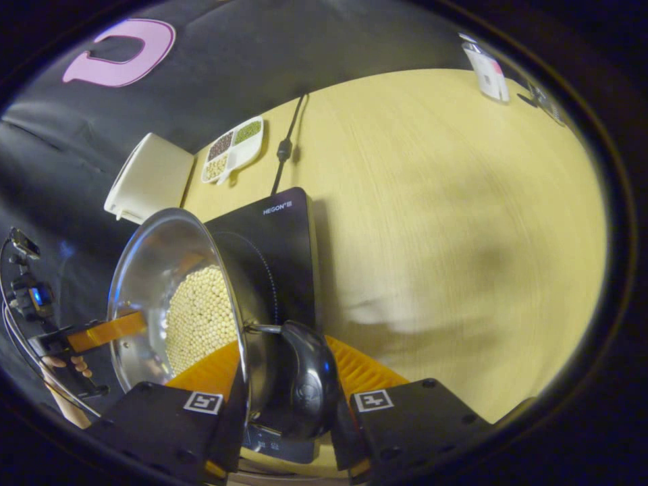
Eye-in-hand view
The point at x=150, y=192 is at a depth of 33 centimeters.
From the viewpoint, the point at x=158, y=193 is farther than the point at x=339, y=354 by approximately 24 centimeters.
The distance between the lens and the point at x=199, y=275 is 22 centimeters.
